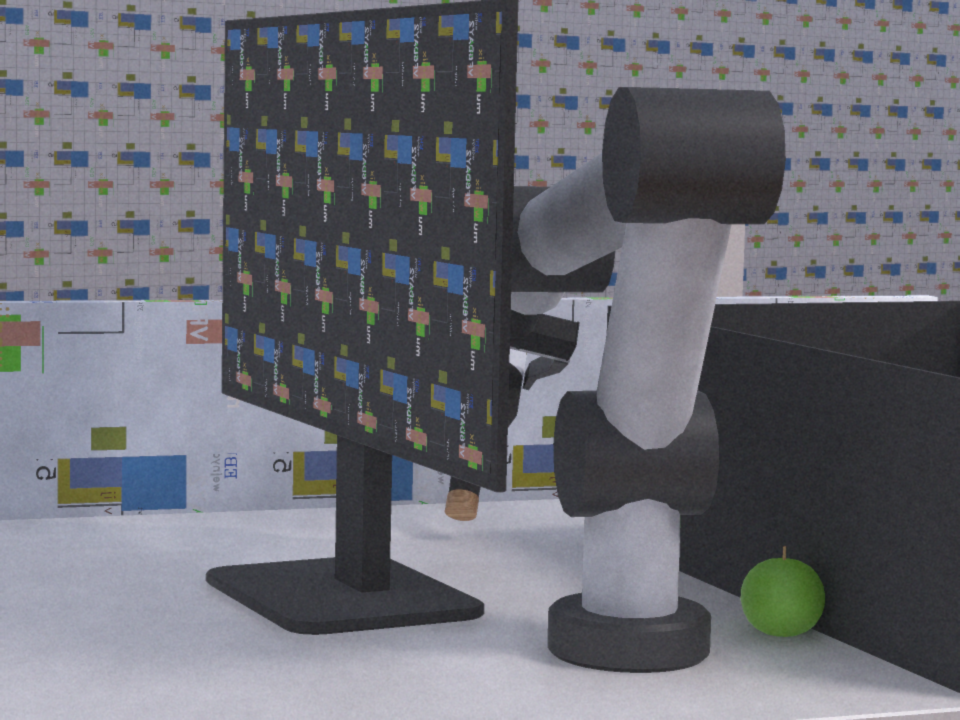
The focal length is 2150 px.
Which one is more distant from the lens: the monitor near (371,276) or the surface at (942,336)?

The surface at (942,336).

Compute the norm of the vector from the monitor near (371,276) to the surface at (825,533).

Looks like 40 centimeters.

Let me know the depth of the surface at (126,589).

It's roughly 177 centimeters from the lens.

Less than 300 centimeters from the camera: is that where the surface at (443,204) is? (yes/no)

Yes

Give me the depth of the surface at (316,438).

215 centimeters.

